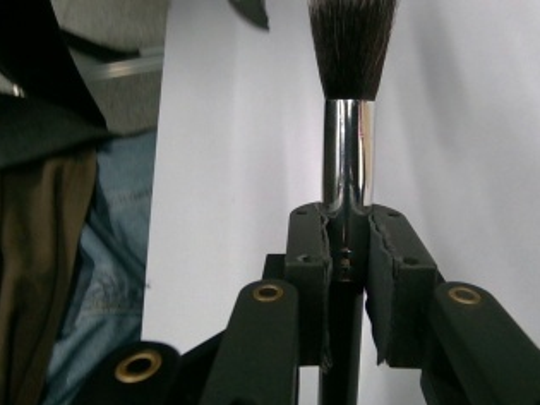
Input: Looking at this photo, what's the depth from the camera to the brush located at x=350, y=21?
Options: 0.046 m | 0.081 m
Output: 0.081 m
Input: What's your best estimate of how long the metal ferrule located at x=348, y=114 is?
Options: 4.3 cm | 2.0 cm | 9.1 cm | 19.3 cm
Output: 4.3 cm
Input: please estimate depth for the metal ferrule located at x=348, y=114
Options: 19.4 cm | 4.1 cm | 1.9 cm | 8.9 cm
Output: 8.9 cm
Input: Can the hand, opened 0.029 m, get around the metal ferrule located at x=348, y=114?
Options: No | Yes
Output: Yes
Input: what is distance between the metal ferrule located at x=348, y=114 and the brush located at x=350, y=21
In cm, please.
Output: 2.0 cm
